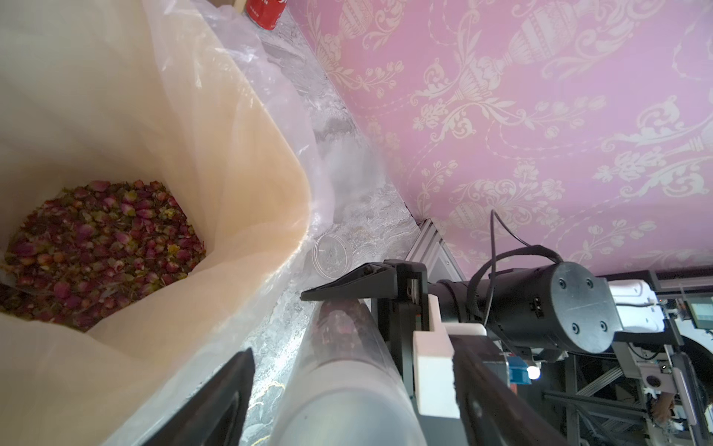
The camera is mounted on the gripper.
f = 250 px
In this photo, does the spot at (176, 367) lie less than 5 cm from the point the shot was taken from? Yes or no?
no
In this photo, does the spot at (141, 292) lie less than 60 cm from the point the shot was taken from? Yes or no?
yes
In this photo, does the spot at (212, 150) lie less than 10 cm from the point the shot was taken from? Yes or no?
no
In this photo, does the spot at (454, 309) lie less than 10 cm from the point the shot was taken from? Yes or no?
no
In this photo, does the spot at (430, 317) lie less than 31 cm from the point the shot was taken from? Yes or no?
yes
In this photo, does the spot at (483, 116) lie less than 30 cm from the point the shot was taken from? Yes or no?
no
